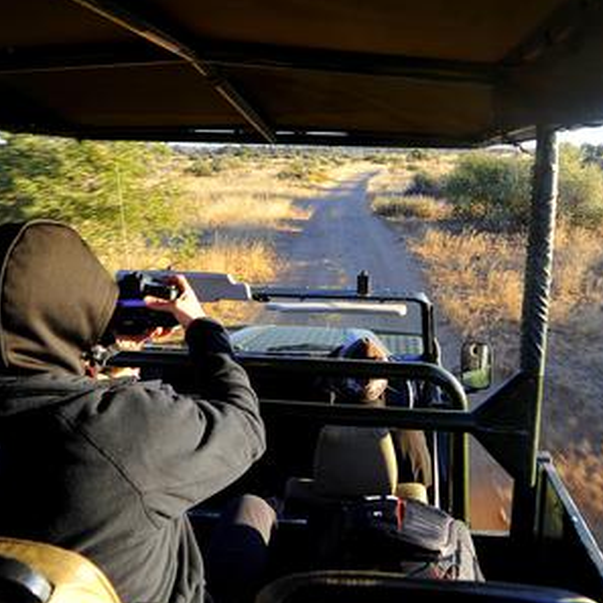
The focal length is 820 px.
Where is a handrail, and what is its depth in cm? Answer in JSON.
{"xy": [325, 368], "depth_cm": 198.4}
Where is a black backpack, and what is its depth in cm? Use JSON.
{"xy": [396, 539], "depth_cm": 160.2}
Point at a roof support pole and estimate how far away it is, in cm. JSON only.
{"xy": [537, 313], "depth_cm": 237.1}
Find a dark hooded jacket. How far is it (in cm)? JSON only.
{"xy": [65, 425], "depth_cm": 127.4}
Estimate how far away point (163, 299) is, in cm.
188.3
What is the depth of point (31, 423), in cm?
127.7
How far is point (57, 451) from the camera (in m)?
1.263
